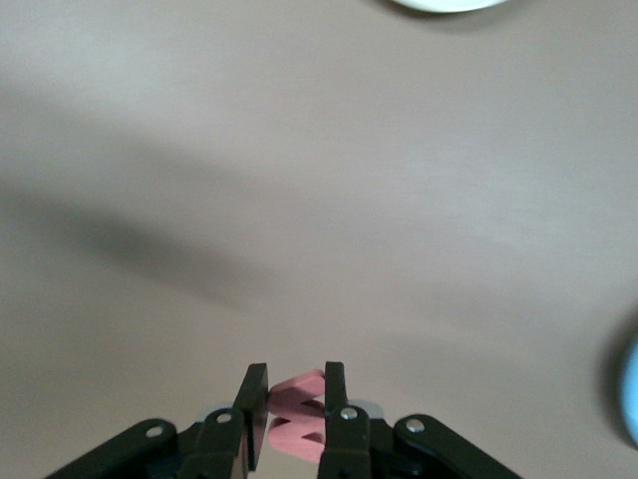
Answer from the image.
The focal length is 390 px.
How much farther from the camera is the surface at 473,174 than the pink letter near 297,419? (in cm) A rough figure will do. Tell me briefly.
Answer: Depth difference is 21 cm.
Camera-to-surface at 527,171 range? (in cm) A rough figure will do. Tell me briefly.
Answer: It's about 36 cm away.
Kindly provide the distance between the pink letter near 297,419 and the surface at 378,371. (in cm) A rough figure will do. Tell me briefly.
Answer: Around 25 cm, point to point.
What distance is there between the surface at 527,171 and the surface at 378,78? (in cm) A rough figure will do. Tell me briefly.
Answer: About 16 cm apart.
I need the actual distance from the surface at 226,55 to the surface at 38,125, not the on-screen one. (in cm) A rough figure will do. Tell me briefly.
Answer: approx 18 cm
